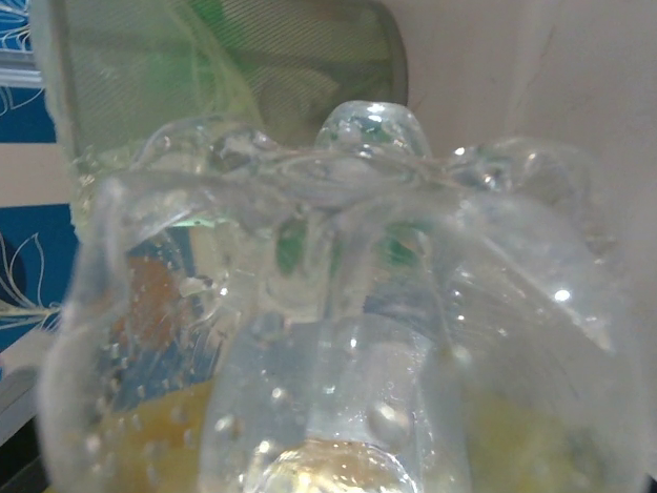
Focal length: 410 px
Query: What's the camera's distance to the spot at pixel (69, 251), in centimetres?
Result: 69.1 cm.
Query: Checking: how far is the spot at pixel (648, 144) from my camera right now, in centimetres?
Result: 22.2 cm.
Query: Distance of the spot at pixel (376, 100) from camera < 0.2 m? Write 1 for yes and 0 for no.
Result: 0
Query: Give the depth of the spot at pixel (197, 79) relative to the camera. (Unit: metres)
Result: 0.289 m.
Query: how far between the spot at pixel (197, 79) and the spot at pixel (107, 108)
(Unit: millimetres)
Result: 63 mm.
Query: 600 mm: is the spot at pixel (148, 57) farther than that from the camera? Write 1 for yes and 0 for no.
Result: 0
